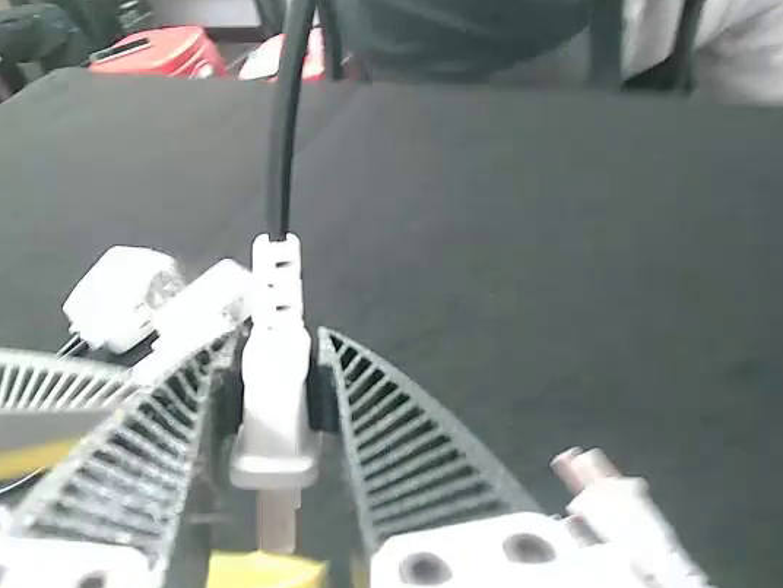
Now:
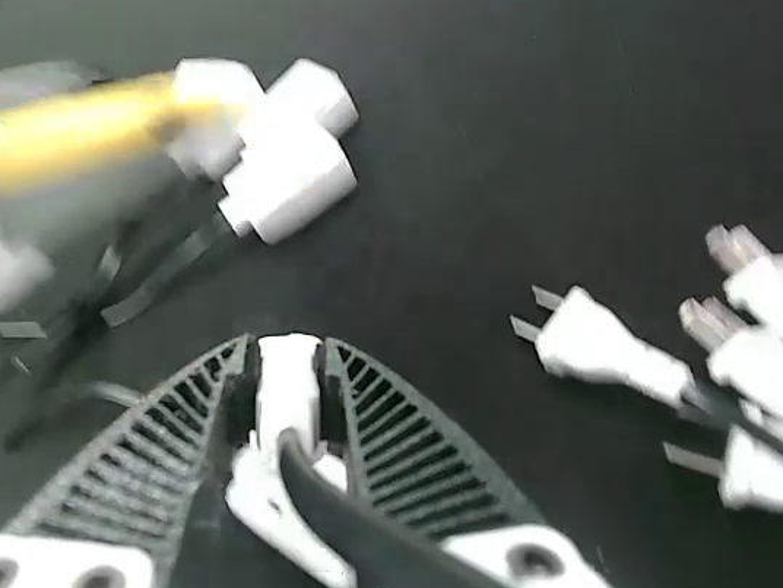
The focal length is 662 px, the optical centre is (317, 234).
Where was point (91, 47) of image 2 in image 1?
[22, 233]
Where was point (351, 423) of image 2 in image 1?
on the gripper
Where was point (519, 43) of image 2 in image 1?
[406, 282]
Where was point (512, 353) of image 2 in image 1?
hidden
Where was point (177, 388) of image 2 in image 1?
on the gripper
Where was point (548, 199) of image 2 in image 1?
hidden
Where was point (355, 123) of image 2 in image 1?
hidden
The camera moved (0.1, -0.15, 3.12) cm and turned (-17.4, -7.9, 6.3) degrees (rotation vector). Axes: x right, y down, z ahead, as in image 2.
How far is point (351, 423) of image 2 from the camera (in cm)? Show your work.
Same point in image 1: it moves with the camera, so can't triangulate
Depth ≈ 10.0 cm
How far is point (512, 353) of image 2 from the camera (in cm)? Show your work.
Same point in image 1: hidden, so can't triangulate
Depth ≈ 20.9 cm
